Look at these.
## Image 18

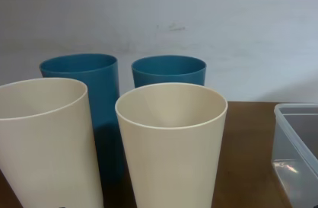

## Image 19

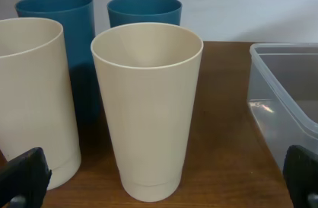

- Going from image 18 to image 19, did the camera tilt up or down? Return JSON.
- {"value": "down"}
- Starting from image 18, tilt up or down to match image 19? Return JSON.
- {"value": "down"}
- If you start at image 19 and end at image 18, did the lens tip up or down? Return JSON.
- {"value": "up"}
